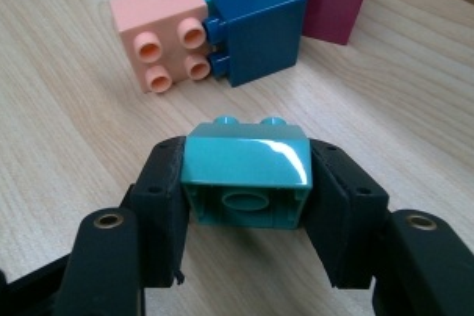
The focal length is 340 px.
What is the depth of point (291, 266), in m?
0.10
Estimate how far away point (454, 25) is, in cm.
14.3
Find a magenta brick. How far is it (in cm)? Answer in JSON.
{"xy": [335, 3], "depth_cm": 12.8}
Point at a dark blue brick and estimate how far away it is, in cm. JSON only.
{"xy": [262, 27], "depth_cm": 11.6}
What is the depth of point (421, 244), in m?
0.06
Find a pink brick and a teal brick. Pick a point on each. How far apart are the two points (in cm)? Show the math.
Pink brick: pixel (157, 33), depth ≈ 11.7 cm
Teal brick: pixel (246, 161), depth ≈ 8.1 cm
Offset across the image ≈ 5.1 cm
Depth offset = 11.7 - 8.1 = 3.6 cm
Total distance = √(offset across the image² + depth offset²) = √(5.1² + 3.6²) = 6.2 cm
